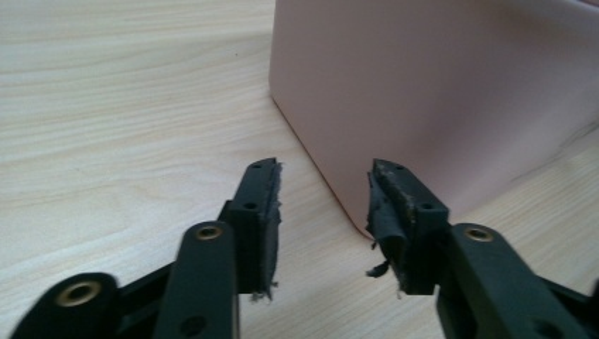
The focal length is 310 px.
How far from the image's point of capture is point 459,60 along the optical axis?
0.097 meters

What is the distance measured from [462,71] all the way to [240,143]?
0.131m

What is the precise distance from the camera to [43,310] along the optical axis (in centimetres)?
5.3

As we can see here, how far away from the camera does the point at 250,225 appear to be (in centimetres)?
7.5

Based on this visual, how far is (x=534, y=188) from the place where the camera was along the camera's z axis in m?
0.215

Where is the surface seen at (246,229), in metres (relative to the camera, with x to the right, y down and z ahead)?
(-0.013, 0.015, 0.076)

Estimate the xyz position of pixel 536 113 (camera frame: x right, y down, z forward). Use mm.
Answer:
(70, -17, 90)

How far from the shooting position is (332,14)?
129mm

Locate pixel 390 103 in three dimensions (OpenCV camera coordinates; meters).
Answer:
(0.033, -0.024, 0.110)

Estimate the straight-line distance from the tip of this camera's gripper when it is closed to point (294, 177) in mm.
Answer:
71

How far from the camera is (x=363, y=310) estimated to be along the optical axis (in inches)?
5.64

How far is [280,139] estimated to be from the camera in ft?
0.658

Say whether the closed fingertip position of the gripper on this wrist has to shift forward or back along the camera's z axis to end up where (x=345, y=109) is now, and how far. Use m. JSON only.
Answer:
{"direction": "forward", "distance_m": 0.033}

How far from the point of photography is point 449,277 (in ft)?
0.233

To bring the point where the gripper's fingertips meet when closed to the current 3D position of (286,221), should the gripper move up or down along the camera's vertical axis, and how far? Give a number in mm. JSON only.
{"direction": "down", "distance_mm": 20}

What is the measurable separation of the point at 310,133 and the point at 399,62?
0.084 metres

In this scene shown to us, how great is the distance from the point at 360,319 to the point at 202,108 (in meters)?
0.159

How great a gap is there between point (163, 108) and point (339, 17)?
131 millimetres

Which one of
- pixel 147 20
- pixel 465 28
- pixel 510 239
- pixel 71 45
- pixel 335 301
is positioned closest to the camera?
pixel 465 28

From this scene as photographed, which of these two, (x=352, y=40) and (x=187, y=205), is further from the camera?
(x=187, y=205)

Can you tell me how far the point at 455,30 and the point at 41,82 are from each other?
0.237 m

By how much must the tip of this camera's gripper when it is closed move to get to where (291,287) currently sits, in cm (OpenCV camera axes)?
(-1.3, 4.8, 3.1)

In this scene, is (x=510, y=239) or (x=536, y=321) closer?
(x=536, y=321)

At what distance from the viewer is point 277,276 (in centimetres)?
14.6

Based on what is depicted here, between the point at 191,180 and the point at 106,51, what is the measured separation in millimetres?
135

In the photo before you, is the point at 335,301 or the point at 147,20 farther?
the point at 147,20

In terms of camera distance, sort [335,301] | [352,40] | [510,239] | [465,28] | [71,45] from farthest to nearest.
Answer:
[71,45] > [510,239] > [335,301] > [352,40] > [465,28]
